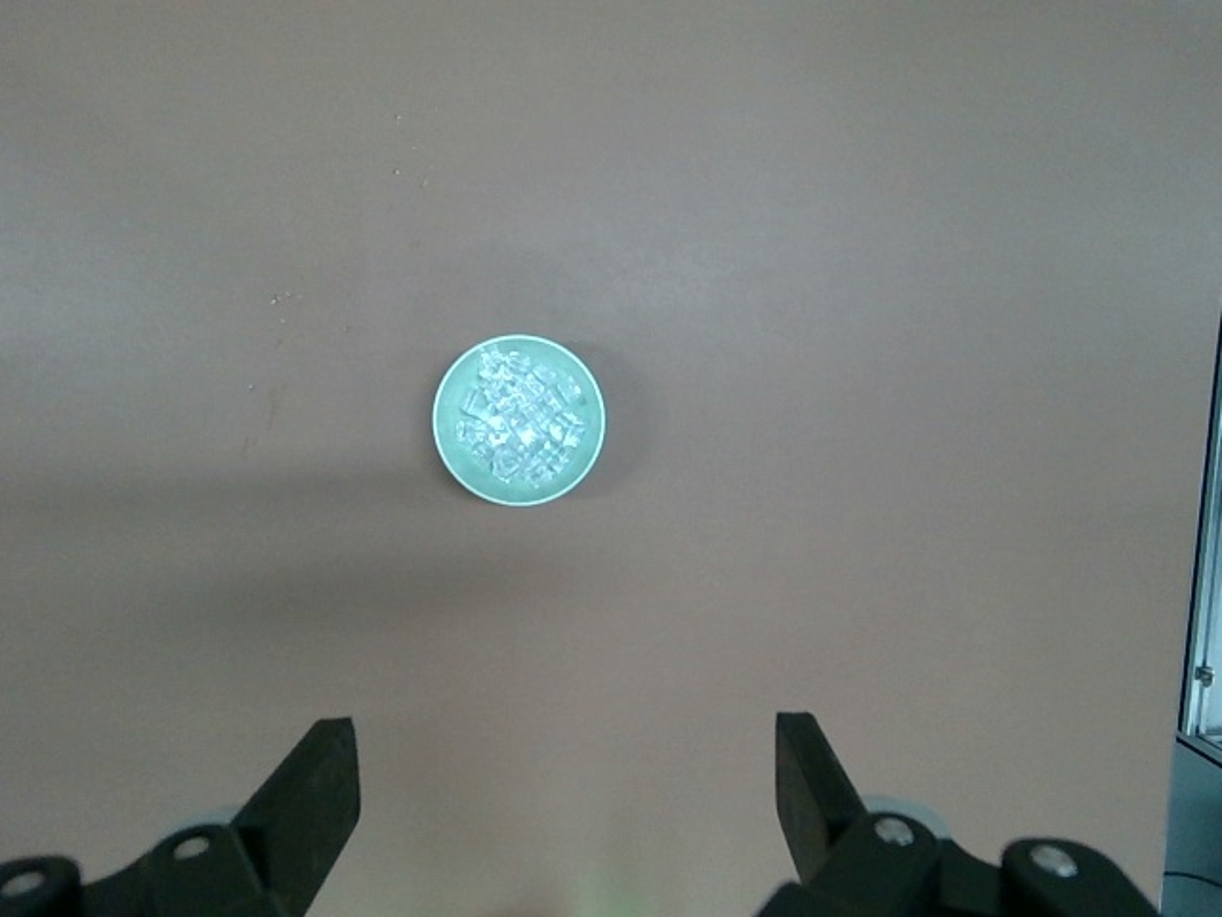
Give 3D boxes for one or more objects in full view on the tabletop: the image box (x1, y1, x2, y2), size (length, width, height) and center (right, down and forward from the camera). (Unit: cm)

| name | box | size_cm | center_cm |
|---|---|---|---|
| mint green bowl | [433, 334, 605, 506] | [13.7, 13.4, 3.7] | [-7.5, -3.2, 61.6] |

